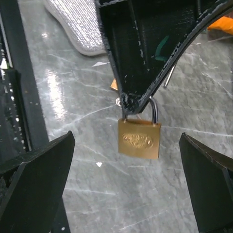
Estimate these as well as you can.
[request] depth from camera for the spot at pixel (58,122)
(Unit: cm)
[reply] Approximately 33.9cm
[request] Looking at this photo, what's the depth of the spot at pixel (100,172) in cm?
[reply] Approximately 33.2cm
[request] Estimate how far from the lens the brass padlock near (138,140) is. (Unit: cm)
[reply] Approximately 15.9cm
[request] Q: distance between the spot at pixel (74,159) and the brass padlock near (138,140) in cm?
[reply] Approximately 20.4cm
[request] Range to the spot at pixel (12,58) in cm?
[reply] Approximately 35.2cm
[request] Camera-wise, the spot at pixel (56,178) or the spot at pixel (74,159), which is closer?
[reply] The spot at pixel (56,178)
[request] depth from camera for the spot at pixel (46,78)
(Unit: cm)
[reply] Approximately 34.5cm
